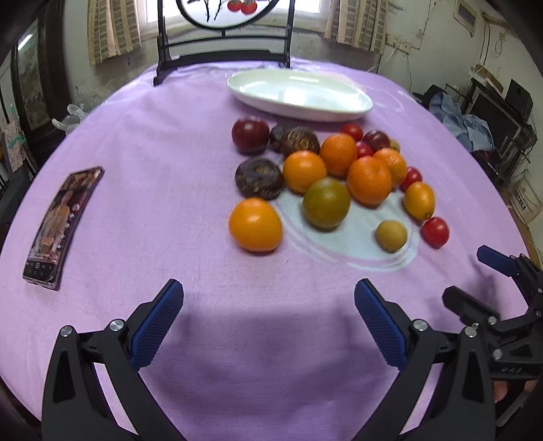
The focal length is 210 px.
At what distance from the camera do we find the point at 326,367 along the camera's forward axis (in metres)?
0.10

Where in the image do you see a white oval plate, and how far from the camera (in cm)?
(299, 95), 32.9 cm

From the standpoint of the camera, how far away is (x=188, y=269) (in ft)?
0.45

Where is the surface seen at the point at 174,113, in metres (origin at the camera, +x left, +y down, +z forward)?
(0.149, -0.176, 0.275)

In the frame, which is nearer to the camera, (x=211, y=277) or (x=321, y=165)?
(x=211, y=277)

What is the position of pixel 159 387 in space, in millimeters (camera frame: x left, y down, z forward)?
(68, 103, 87)

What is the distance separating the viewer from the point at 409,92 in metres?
0.96

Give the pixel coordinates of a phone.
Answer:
[61,227]

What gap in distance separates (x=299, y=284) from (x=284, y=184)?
9.6cm

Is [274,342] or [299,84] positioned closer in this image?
[274,342]

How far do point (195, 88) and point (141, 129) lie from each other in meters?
0.17

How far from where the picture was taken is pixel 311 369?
103 millimetres

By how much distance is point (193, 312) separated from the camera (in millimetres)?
121

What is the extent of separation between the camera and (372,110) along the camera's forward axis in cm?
34.1

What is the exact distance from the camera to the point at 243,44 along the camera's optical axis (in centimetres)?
81.6

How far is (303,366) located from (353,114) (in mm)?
284

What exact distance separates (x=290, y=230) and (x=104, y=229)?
0.557 ft

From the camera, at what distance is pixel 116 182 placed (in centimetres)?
18.5
